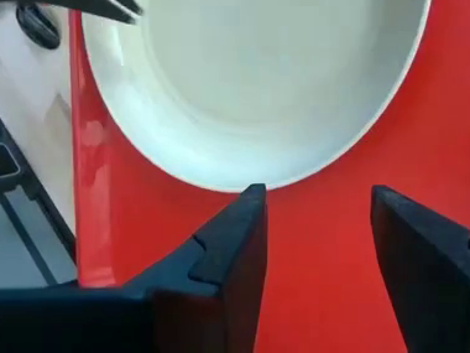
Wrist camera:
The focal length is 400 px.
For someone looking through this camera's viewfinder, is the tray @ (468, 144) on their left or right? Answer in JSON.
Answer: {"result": "right"}
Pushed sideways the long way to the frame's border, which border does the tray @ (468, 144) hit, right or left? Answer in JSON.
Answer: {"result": "left"}
